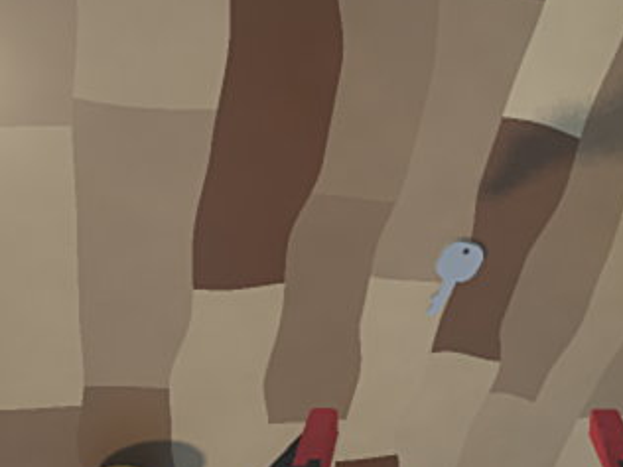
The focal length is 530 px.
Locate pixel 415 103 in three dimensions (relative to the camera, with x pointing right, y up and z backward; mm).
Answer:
(46, 58, -222)

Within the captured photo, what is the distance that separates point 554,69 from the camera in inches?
8.48

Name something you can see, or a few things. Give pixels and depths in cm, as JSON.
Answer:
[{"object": "key", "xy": [454, 268], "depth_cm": 26.7}]

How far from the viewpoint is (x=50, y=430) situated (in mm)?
305

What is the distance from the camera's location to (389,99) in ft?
0.722

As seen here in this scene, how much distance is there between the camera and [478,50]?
0.688ft

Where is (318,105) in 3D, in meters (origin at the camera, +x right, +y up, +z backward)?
(0.005, 0.055, -0.220)

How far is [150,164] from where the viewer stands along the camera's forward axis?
0.759ft

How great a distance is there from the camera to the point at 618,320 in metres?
0.303

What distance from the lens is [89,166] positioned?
9.08 inches

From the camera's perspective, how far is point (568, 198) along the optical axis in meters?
0.253
